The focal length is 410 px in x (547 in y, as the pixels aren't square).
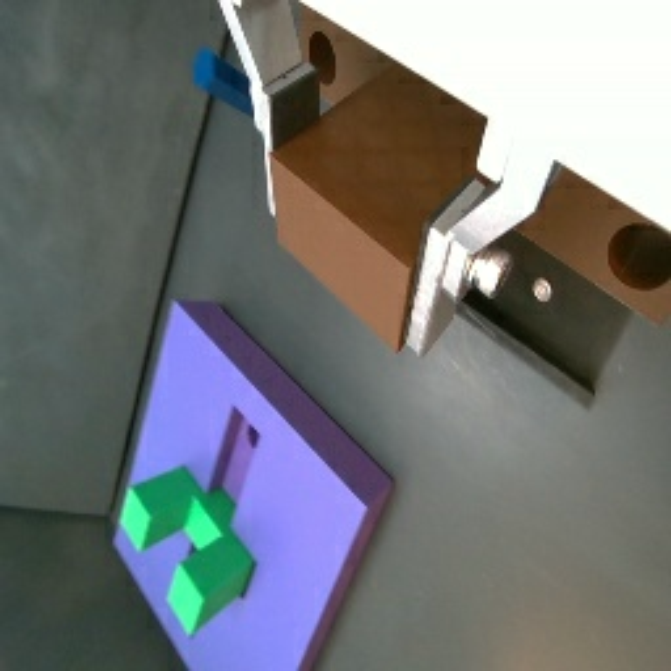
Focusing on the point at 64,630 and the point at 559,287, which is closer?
the point at 559,287

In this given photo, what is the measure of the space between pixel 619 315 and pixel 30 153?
1.659 ft

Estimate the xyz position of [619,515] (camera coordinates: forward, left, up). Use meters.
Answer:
(0.256, -0.184, -0.083)

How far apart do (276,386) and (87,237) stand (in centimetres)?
25.0

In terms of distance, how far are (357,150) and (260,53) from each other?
4.1cm

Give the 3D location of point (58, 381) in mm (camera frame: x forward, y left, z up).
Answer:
(473, 313, -38)

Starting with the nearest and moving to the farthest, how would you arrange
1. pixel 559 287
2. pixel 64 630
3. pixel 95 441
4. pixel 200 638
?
pixel 559 287, pixel 200 638, pixel 64 630, pixel 95 441

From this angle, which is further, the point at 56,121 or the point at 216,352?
the point at 56,121

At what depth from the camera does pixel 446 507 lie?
12.33 inches

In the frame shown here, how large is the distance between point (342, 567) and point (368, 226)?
231mm

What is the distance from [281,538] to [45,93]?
1.238 ft

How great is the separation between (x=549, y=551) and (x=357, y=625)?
0.168 metres

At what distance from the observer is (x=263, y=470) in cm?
33.7

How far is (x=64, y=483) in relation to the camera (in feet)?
1.694

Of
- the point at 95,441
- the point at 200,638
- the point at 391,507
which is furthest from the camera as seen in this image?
the point at 95,441

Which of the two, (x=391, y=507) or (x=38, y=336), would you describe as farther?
(x=38, y=336)

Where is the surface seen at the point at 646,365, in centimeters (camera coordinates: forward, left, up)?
(24.7, -19.3, -1.2)

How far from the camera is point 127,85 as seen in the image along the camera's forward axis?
398 millimetres

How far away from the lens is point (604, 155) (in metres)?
0.063

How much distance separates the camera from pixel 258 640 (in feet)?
1.138

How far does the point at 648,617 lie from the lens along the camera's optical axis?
250 mm

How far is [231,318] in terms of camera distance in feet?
1.387

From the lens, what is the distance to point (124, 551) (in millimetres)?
444
